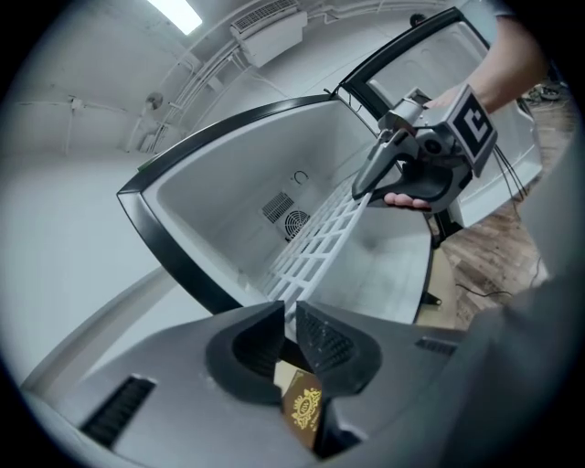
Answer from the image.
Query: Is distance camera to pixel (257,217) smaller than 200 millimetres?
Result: no
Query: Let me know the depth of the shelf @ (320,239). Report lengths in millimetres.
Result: Estimated at 167 millimetres.
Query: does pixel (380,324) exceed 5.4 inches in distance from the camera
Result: no
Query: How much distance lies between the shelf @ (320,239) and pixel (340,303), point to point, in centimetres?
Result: They're about 30.5 centimetres apart.
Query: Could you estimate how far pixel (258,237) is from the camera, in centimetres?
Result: 32.1 centimetres, roughly.
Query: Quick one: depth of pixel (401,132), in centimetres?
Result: 11.5 centimetres, roughly.
